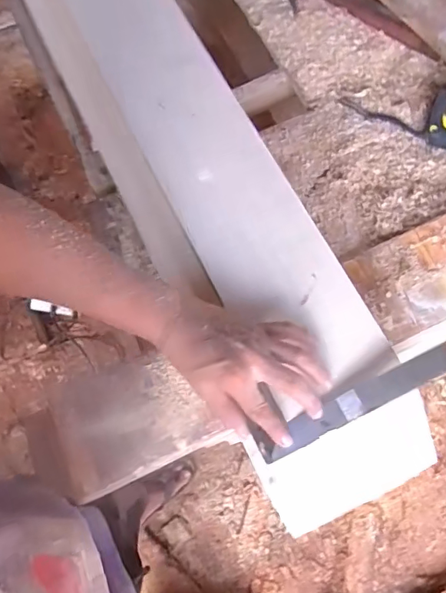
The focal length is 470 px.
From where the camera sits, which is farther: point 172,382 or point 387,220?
point 387,220

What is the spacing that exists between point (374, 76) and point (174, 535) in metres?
1.114

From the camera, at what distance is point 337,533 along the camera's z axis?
114.9cm

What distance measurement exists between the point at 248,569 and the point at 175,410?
84.8 centimetres

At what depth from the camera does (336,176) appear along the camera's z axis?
62.6 centimetres

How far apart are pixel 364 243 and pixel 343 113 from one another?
208 millimetres

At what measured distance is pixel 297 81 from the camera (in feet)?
2.305

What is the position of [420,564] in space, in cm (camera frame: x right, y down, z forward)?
(49.4, 67.2, 110.6)

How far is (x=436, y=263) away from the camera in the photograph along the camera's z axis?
1.783 feet

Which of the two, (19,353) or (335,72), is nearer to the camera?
(335,72)

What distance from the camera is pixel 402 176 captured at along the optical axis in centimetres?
61.3

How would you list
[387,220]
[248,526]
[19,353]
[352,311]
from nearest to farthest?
[352,311], [387,220], [248,526], [19,353]

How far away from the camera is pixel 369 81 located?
2.241ft

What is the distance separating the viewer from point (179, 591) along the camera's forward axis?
1.064 m

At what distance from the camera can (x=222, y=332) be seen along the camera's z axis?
413mm

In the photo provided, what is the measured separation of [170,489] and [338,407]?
0.908 metres

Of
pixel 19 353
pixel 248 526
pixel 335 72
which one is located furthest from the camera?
pixel 19 353

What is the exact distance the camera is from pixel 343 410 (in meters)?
0.419

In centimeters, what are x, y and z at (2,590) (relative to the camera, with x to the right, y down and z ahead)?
(-13.1, 17.5, 27.6)

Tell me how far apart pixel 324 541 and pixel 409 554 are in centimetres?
21.4

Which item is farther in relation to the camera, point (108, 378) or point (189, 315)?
point (108, 378)

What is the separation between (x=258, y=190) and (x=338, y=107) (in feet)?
0.819

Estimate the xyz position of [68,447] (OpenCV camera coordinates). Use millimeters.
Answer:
(-171, 169, 519)
